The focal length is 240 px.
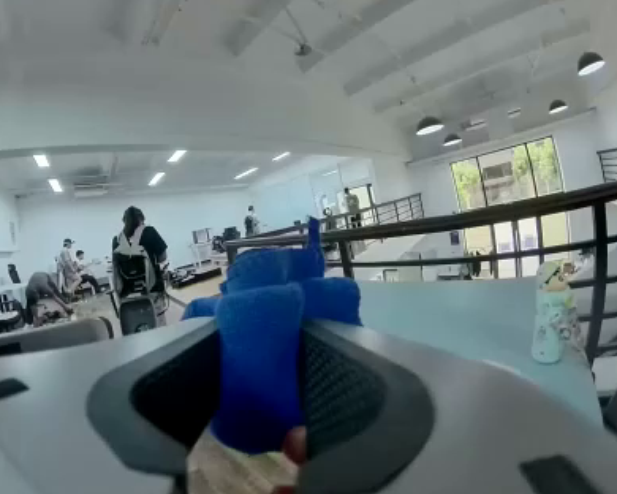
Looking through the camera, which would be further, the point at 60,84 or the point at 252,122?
the point at 252,122

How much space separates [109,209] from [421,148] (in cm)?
885.6

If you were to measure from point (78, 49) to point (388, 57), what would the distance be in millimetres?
5017

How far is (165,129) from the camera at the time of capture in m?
2.02

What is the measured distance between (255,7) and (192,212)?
4.93 m

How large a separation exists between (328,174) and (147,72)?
472.2 centimetres

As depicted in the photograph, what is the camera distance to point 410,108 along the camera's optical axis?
5496mm

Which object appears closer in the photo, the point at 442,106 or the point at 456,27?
the point at 456,27

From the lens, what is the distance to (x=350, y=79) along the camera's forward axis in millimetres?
4257

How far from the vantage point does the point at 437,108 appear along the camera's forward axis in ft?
18.22

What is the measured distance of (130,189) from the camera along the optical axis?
459.2cm

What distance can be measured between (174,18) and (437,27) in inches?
163.75

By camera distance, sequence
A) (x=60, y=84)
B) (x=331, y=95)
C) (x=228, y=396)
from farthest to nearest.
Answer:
(x=331, y=95) > (x=60, y=84) > (x=228, y=396)

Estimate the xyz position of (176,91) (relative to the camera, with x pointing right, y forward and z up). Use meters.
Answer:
(-1.514, 2.066, 1.794)

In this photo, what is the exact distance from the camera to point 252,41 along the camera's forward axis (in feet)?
7.46

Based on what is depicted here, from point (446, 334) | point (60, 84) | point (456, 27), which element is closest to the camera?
point (446, 334)

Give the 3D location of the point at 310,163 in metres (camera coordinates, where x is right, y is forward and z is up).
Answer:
(0.102, 5.739, 2.083)

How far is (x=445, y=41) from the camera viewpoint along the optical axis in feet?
9.96

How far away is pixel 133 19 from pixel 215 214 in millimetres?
4932

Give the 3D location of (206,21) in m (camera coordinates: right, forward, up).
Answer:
(-1.114, 1.798, 2.637)

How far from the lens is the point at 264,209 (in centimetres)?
622.2

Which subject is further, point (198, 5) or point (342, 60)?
point (342, 60)

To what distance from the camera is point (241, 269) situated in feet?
0.33
